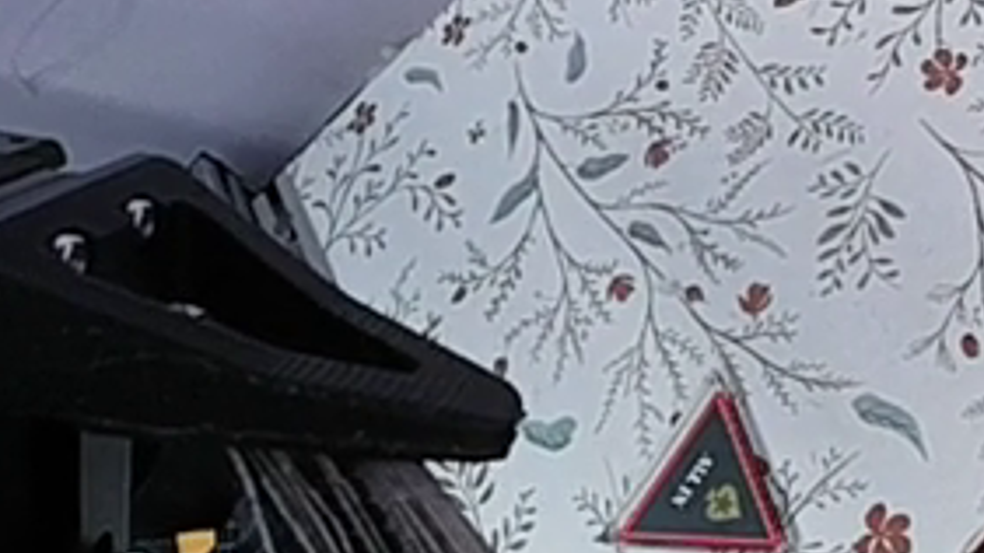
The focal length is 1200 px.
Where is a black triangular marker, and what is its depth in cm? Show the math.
Location: (709, 502)
Edge pixels: (700, 418), (700, 547)
Size in the image = 547 - 418 = 129 px
Physical size ≈ 4.3 cm
Depth = focal length * physical size / size in the image = 1200 * 4.3 / 129 = 40.0 cm
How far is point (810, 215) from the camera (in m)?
0.392
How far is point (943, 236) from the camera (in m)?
0.354
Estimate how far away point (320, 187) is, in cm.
58.1
